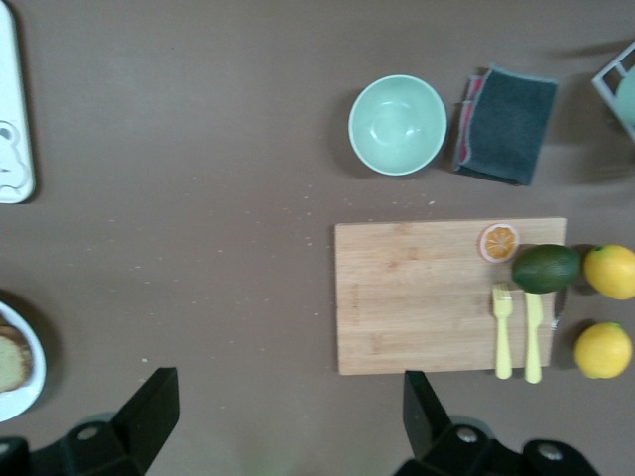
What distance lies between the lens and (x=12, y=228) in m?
0.56

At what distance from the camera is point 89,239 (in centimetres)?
56.2

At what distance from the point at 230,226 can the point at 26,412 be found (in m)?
0.47

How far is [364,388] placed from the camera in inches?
24.36

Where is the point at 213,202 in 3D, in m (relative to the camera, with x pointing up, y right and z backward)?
(0.053, -0.152, -0.550)

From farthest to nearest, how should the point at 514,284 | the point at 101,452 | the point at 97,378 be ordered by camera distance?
the point at 97,378 > the point at 514,284 > the point at 101,452

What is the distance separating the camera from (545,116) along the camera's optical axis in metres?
0.51

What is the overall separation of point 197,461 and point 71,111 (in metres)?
0.59

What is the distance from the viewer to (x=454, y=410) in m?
0.63

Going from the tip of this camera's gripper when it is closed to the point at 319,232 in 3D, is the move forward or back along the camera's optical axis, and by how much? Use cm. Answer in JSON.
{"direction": "forward", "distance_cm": 39.7}

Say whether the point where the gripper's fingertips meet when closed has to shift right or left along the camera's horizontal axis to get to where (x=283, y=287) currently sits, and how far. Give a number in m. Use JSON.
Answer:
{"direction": "left", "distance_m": 0.044}

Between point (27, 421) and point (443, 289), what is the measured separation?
0.71 meters

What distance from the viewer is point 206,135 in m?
0.53

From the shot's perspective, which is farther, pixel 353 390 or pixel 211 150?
pixel 353 390

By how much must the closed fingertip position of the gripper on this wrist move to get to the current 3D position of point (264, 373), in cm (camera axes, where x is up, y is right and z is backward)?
(-15.4, -7.8, -44.9)

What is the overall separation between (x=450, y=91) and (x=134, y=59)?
1.400 ft

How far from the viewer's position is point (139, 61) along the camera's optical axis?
0.51 meters

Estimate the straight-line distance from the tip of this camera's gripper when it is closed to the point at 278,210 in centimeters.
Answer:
40.5

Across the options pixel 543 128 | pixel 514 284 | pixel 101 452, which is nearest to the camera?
pixel 101 452

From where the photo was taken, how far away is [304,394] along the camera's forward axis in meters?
0.62

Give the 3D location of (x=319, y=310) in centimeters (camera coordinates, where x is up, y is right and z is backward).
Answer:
(-10.9, 0.0, -58.8)

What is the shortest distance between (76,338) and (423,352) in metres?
0.54

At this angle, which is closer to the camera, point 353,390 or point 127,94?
point 127,94

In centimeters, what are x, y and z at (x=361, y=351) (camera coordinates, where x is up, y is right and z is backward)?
(-17.2, 6.4, -58.9)

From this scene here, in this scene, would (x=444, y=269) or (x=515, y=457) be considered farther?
(x=444, y=269)

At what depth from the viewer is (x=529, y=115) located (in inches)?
20.02

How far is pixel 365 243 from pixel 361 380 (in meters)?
0.23
